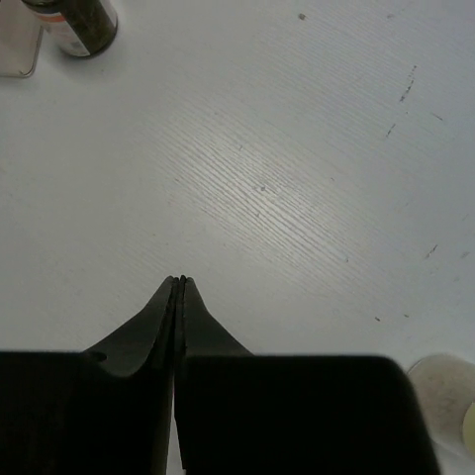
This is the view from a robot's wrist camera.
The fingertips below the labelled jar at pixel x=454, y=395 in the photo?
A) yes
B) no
B)
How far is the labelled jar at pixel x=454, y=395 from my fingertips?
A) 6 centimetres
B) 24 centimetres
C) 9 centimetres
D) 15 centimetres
B)
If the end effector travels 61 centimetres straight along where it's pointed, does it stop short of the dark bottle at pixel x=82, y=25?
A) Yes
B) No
B)
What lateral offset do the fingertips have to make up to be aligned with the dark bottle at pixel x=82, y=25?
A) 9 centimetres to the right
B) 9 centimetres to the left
B)
